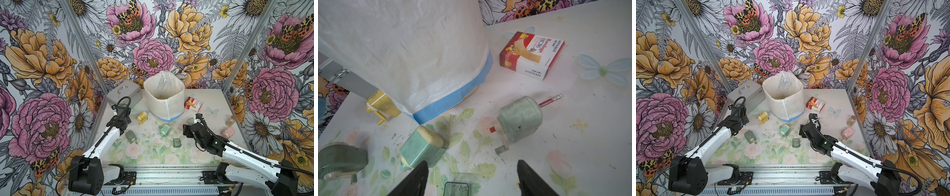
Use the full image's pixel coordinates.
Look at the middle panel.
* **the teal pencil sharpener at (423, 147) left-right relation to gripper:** left
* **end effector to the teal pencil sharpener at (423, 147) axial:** 9 centimeters
